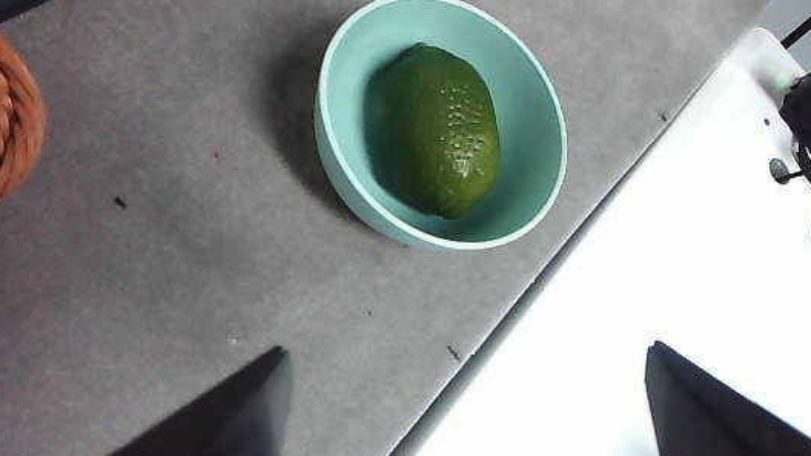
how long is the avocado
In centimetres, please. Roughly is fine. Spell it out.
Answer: Eight centimetres
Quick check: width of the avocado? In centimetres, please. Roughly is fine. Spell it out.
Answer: Six centimetres
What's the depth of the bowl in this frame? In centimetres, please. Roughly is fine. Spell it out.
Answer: Thirty-two centimetres
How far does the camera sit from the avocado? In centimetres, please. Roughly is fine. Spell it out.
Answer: Thirty centimetres
